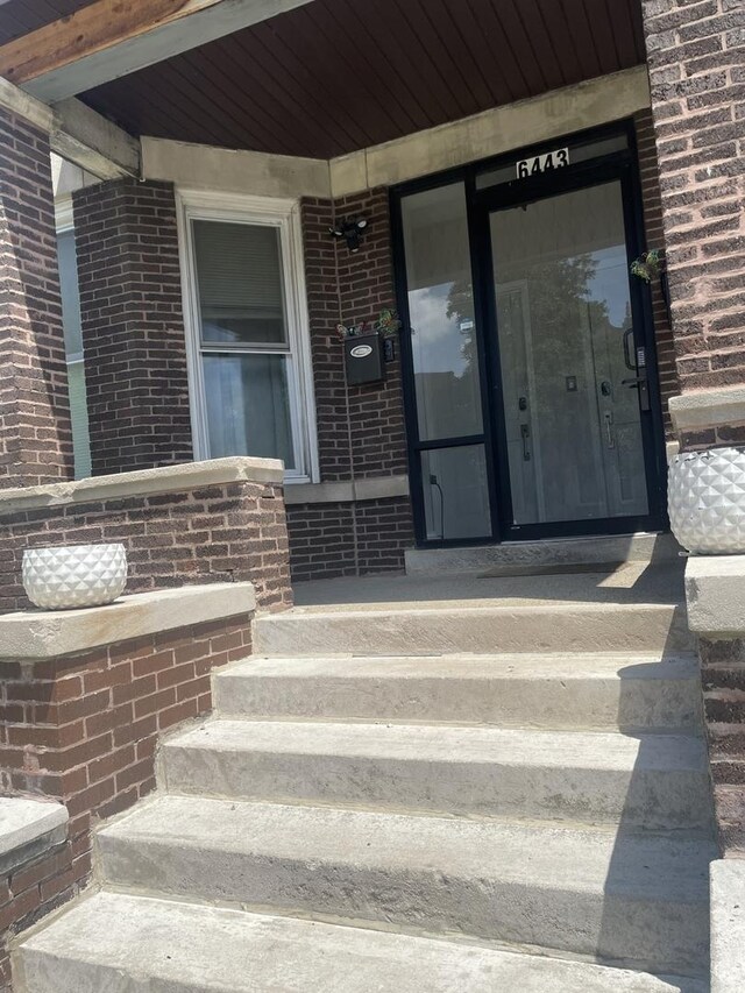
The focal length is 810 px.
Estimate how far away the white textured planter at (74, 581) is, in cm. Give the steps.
Edge pixels: (21, 581), (128, 574)
Physical size ≈ 41.0 cm
Size in pixels = sqrt((128 - 21)^2 + (581 - 574)^2) = 107 px
Distance from the camera = focal length * physical size / size in pixels = 810 * 41.0 / 107 = 310.4 cm
